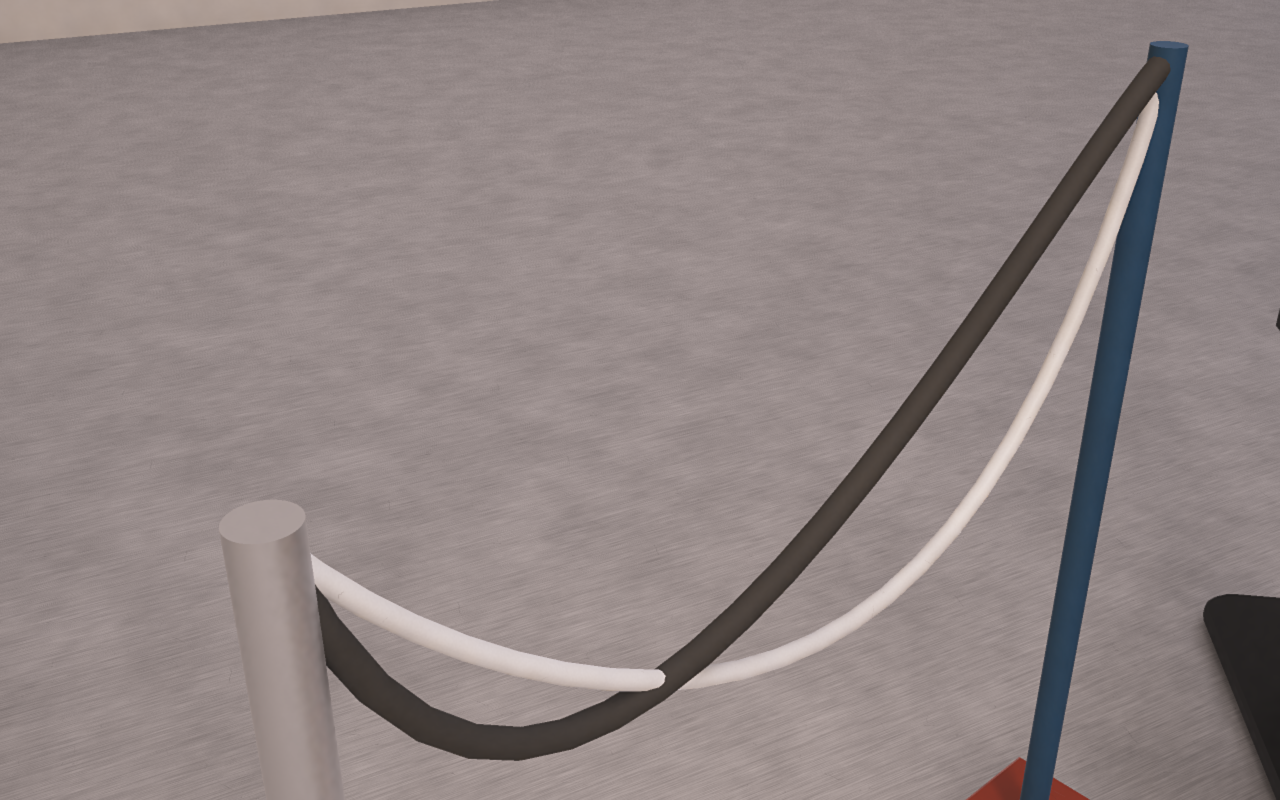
Point [1175, 497] — depth, in cm? Format: JSON
Answer: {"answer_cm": 101.7}
Of the two, point [22, 54] and point [896, 142], which one is farther back? Format: JSON
Answer: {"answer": "point [22, 54]"}
Point [1002, 789] — depth, in cm? Format: JSON
Answer: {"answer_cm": 70.9}
